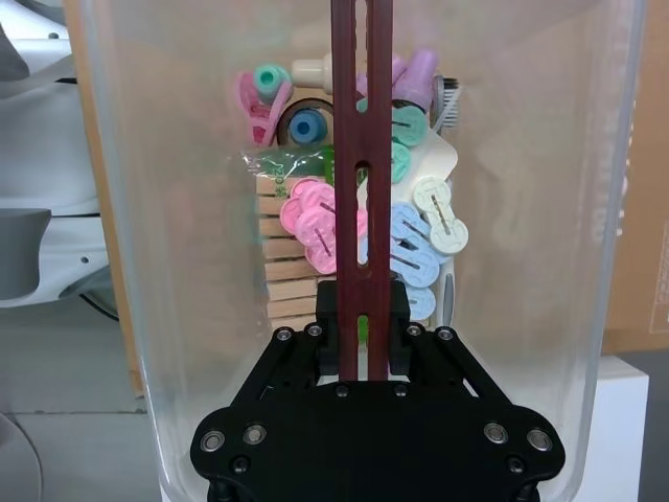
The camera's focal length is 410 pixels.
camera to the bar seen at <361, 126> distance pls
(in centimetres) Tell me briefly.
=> 13.9cm.
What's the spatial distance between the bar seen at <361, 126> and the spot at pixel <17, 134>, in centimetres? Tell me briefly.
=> My estimate is 51.8cm.
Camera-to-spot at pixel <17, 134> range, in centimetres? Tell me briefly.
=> 47.8cm or so.
